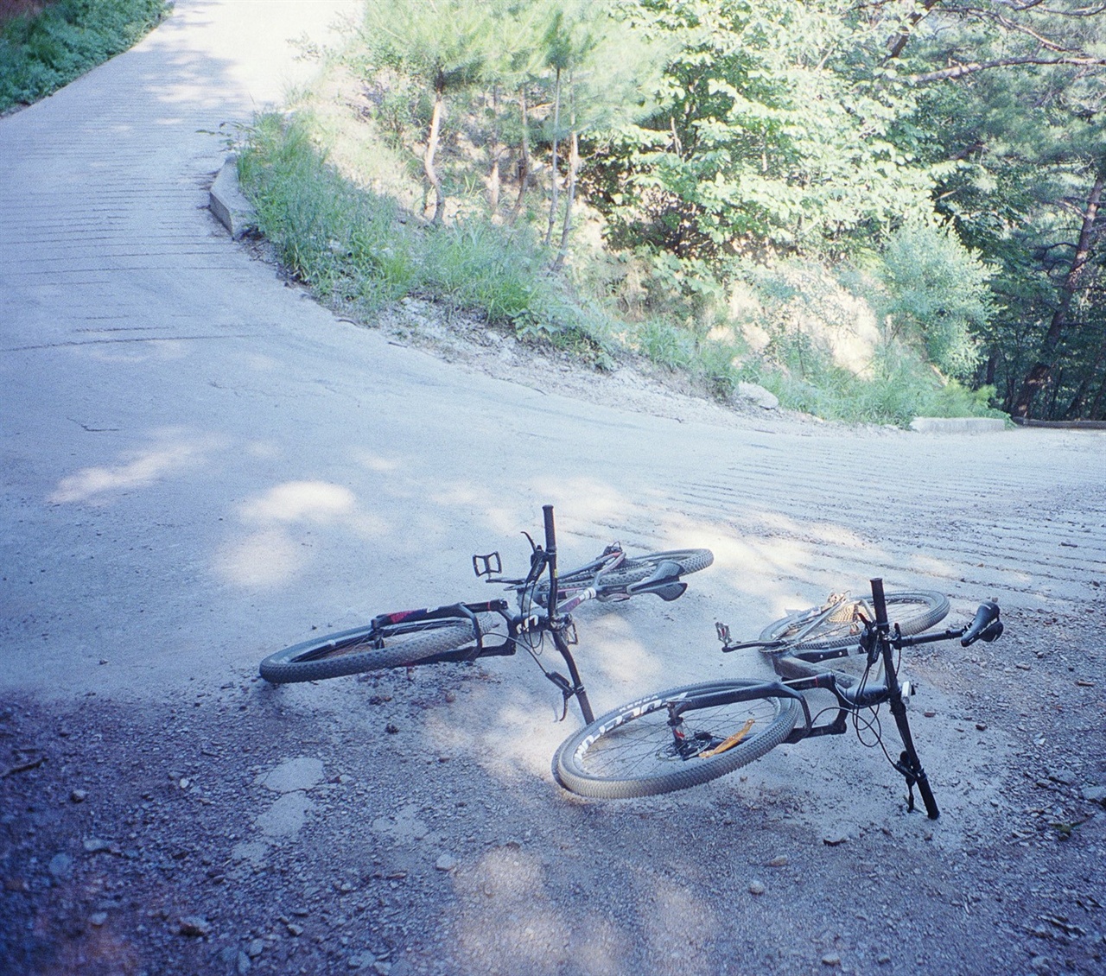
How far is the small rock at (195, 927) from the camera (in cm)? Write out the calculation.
Edge pixels: (178, 925), (209, 927)
Physical span ≈ 9.0 cm
Apparent span = √((209 − 178)² + (927 − 925)²) = 31 px
Focal length ≈ 800 px
Distance from the camera = focal length × physical span ÷ apparent span = 800 × 9.0 ÷ 31 = 232.3 cm
